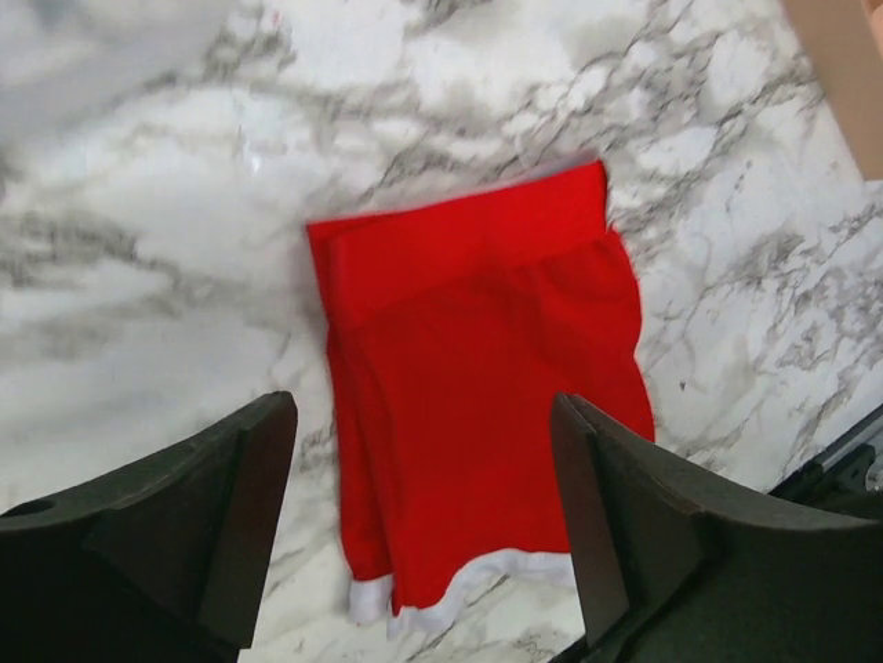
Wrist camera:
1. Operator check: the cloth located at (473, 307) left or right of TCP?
It's right for the cloth located at (473, 307).
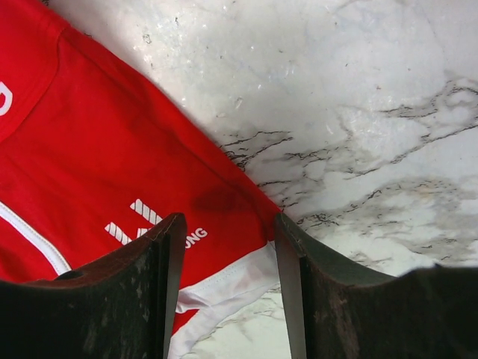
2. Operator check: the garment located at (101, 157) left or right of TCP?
It's left for the garment located at (101, 157).
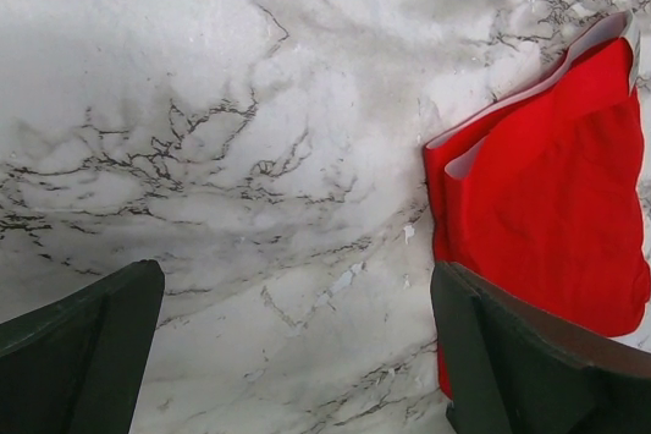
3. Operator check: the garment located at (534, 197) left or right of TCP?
It's right for the garment located at (534, 197).
